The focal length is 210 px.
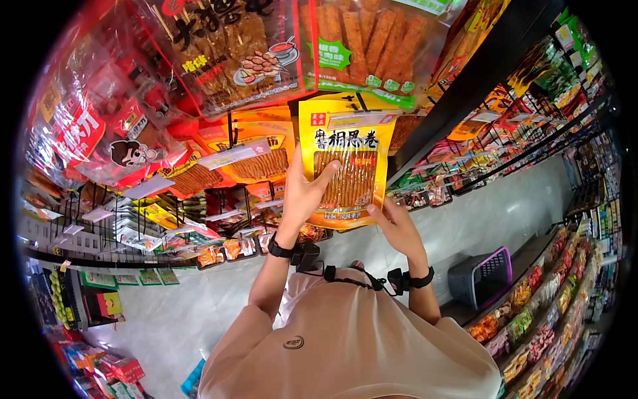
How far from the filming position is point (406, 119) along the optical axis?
0.413 metres

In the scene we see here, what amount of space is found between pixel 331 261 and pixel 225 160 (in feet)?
5.399

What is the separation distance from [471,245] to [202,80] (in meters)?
2.309

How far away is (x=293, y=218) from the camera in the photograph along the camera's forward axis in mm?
352

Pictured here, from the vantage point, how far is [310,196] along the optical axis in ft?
1.135

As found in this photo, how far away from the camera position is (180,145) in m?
0.208

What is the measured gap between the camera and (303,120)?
30.8 cm

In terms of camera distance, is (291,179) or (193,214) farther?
(193,214)

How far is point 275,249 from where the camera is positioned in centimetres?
37.1

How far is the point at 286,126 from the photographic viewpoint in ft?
1.004

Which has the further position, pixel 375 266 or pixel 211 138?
pixel 375 266

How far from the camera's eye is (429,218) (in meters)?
1.819

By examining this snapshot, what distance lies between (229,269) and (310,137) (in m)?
1.521

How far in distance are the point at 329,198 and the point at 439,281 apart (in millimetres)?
1731

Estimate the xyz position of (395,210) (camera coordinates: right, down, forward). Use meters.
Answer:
(0.138, 0.023, 0.389)

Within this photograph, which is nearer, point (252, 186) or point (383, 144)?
point (383, 144)

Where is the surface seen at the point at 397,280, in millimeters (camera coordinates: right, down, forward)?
(153, 172, 391)

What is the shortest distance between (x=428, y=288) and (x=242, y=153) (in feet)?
1.464

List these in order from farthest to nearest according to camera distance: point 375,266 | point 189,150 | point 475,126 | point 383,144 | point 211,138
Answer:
point 375,266 → point 475,126 → point 383,144 → point 211,138 → point 189,150

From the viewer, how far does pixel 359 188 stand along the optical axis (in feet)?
1.286

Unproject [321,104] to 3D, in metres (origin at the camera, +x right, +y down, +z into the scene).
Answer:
(-0.007, -0.149, 0.298)

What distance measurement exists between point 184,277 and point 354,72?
2028 millimetres

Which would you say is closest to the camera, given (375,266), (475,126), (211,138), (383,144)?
(211,138)
